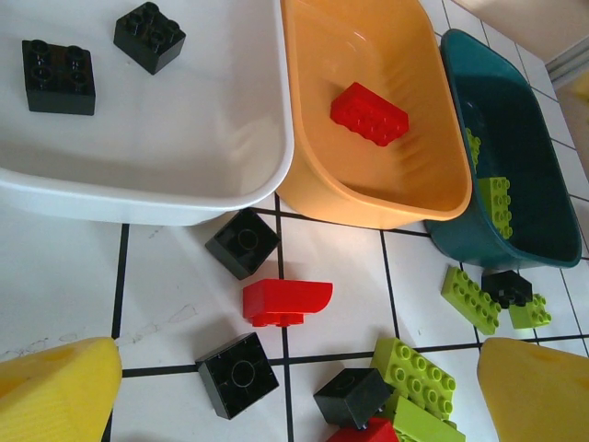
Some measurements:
Toward the orange tray located at (377, 43), the black cube located at (356, 393) must move in the image in this vertical direction: up.
the depth move for the black cube located at (356, 393) to reach the orange tray located at (377, 43), relative to the camera, is farther
